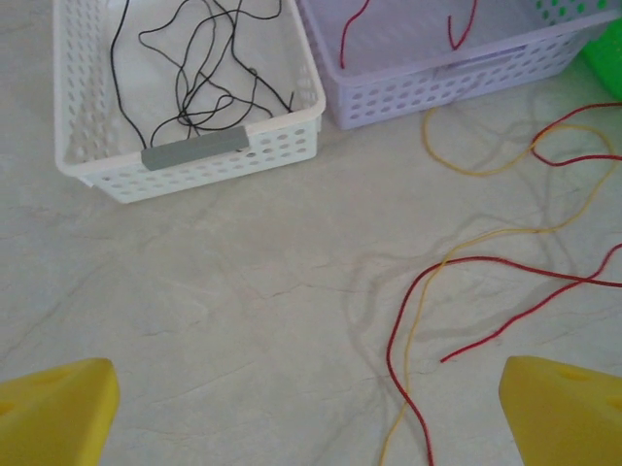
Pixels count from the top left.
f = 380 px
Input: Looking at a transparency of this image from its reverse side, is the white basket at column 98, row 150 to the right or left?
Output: Right
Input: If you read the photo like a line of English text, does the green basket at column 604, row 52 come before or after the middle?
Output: After
